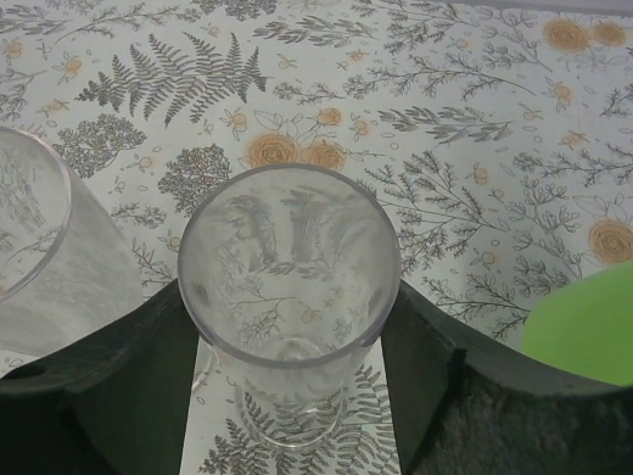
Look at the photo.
between point 125,439 and point 503,66 which is further from camera
Reply in plain English.
point 503,66
Calculate the distance from point 335,71 to point 503,66. Reply in plain English.
Close to 14.7 centimeters.
distance from point 247,144 to point 203,355? Reply in plain English.
Estimated: 16.4 centimeters.
distance camera point 409,424
Reply in plain English.
It's about 11.0 centimeters away.
From this vantage point, how far off is point 335,71? Reply in plain English.
Roughly 40.5 centimeters from the viewpoint.
